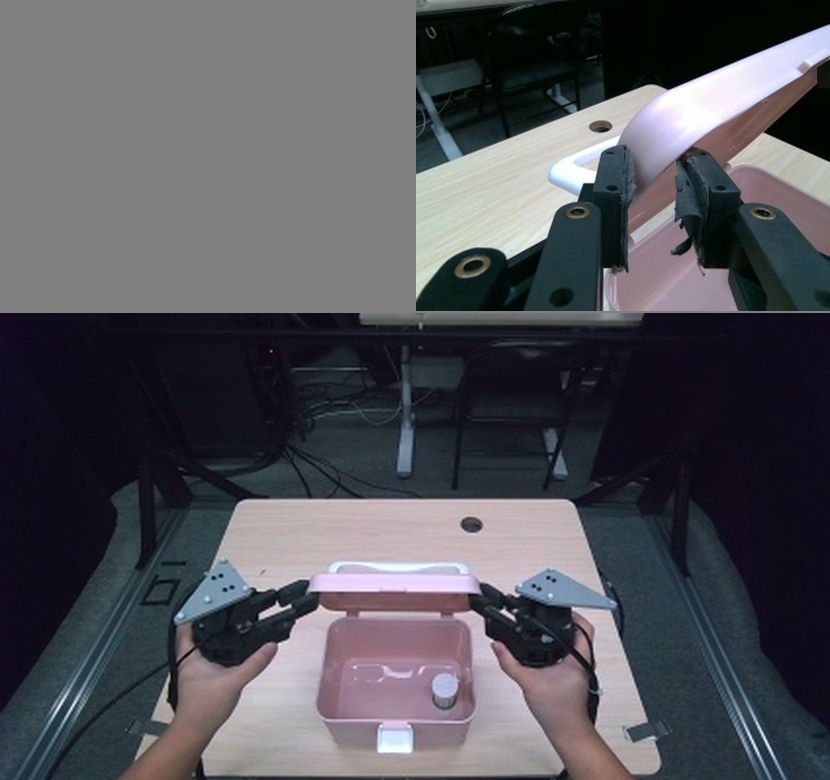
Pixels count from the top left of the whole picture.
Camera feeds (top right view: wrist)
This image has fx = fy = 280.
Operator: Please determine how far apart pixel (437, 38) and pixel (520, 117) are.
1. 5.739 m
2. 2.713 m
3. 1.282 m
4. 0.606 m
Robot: 4
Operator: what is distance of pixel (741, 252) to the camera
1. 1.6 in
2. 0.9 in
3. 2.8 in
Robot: 3
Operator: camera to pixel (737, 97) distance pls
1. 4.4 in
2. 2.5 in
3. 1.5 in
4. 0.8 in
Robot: 1
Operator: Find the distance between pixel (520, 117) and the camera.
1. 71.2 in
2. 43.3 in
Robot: 1
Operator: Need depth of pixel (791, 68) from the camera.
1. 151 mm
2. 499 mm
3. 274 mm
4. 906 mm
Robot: 1
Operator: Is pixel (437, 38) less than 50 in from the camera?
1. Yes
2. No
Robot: 2
